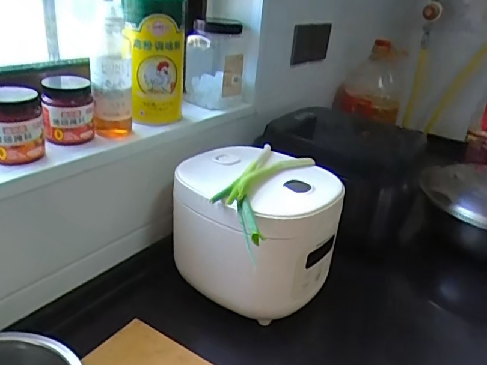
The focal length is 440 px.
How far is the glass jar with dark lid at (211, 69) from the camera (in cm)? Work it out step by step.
Endpoints: (216, 18), (213, 110)
Actual size ≈ 18.0 cm
Apparent size = √((216 − 213)² + (110 − 18)²) = 92 px
Distance = focal length × actual size ÷ apparent size = 440 × 18.0 ÷ 92 = 86.1 cm
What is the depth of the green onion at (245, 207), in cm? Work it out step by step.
Endpoints: (314, 161), (251, 259)
Actual size ≈ 16.5 cm
Apparent size = √((314 − 251)² + (259 − 161)²) = 117 px
Distance = focal length × actual size ÷ apparent size = 440 × 16.5 ÷ 117 = 62.1 cm
